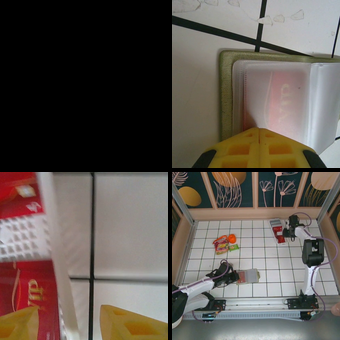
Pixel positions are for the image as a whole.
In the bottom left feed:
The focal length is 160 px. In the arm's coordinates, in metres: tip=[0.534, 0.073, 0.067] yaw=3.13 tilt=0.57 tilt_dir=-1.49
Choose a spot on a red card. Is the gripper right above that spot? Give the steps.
Red card: pixel (26, 294)
Going straight down, the gripper lands at: (71, 299)
Offset right in the image ~ -0.039 m
Offset up in the image ~ 0.006 m
Image right, in the arm's axes = (cos(yaw), sin(yaw)) = (cos(3.13), sin(3.13)) = (-1.000, 0.012)
Image up, in the arm's axes = (-sin(yaw), cos(yaw)) = (-0.012, -1.000)
Move = offset right * image right + offset up * image up = -0.039 * (-1.000, 0.012) + 0.006 * (-0.012, -1.000) = (0.039, -0.006) m
Target = tip + move = (0.534, 0.073) + (0.039, -0.006) = (0.573, 0.067) m
Distance to move = sqrt(0.039**2 + (-0.006)**2) = 0.039 m
Lined up (within 0.02 m)? 0.039 >= 0.02, so no
